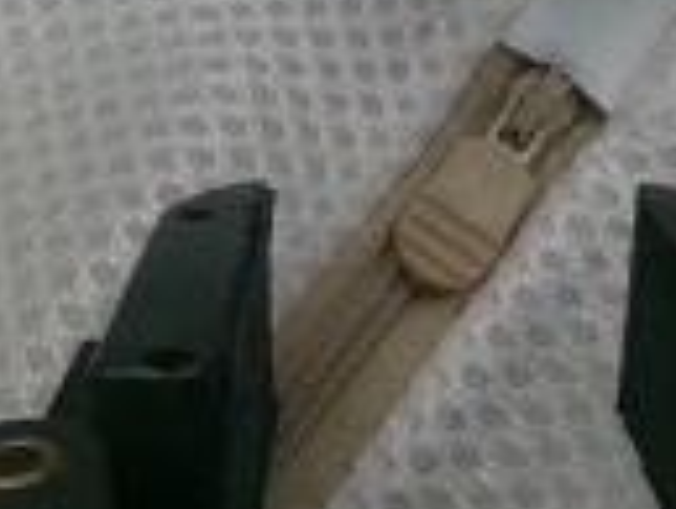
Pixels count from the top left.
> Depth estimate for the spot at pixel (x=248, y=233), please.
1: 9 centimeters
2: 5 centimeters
1: 9 centimeters
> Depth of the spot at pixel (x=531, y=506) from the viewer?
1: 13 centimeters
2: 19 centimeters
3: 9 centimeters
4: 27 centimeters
1: 13 centimeters
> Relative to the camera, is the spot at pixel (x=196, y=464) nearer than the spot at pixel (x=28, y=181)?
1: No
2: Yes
2: Yes
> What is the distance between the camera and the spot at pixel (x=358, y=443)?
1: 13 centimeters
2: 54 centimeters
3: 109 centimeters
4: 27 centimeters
1: 13 centimeters
